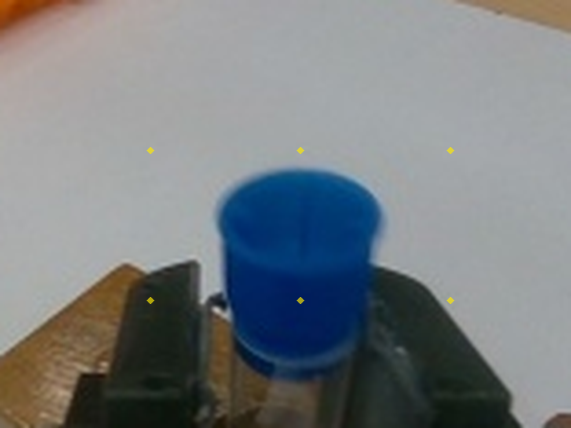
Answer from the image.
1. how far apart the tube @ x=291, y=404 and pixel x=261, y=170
0.225m
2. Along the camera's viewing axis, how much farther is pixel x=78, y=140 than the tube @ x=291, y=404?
0.232m
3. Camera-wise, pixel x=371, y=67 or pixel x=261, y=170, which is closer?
Pixel x=261, y=170
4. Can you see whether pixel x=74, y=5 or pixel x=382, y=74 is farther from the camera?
Pixel x=74, y=5
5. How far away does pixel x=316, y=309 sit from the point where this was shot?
0.073m
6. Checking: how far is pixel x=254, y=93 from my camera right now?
0.335m
